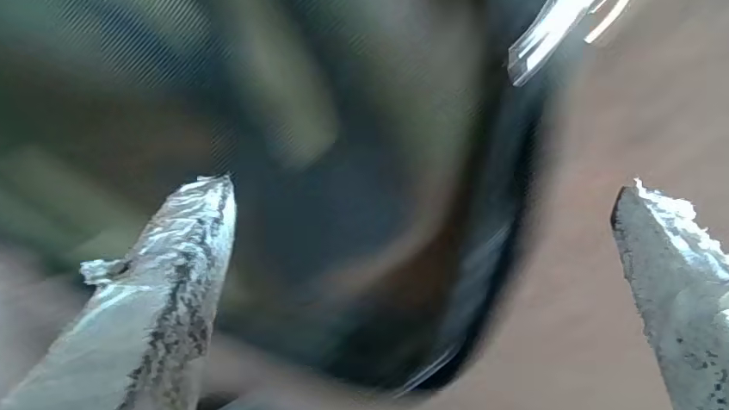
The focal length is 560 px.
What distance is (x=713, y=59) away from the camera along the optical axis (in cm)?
27.4

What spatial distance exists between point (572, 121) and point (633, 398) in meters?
0.216

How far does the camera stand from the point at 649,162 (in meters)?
0.309

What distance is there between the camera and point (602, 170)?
0.322 metres

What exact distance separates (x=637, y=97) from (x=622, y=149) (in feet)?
0.099

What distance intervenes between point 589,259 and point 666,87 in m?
0.116

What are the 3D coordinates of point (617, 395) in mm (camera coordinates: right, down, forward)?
(186, 141, 395)

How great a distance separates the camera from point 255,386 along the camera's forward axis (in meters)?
0.552

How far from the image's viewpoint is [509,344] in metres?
0.412

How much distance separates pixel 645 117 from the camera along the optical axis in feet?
0.980

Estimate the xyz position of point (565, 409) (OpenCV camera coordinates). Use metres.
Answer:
(0.157, 0.160, 0.421)

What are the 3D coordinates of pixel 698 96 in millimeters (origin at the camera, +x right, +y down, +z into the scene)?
(172, -56, 283)

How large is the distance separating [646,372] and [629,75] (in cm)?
21.0

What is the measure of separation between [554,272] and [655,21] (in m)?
0.165

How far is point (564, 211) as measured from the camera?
13.52 inches

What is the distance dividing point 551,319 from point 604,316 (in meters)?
0.036

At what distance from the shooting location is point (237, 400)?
21.60 inches

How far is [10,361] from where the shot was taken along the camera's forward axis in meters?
0.775
